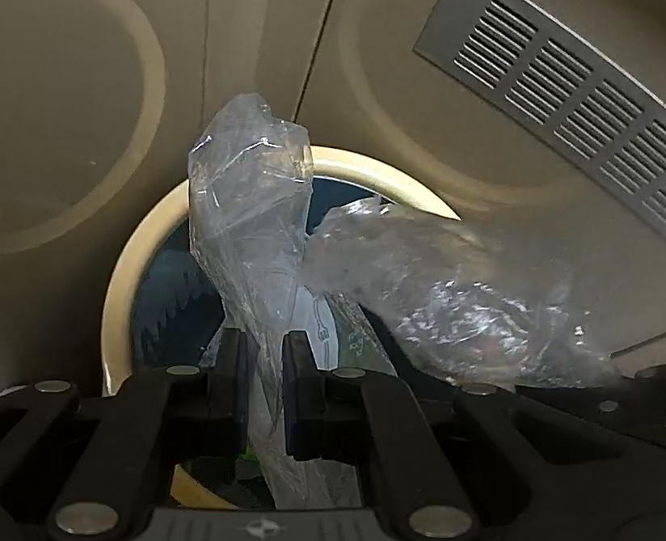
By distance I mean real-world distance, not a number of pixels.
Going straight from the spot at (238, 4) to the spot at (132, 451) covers 33.8 cm.
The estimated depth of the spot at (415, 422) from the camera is 9.0 cm.
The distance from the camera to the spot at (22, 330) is 36.2 cm.
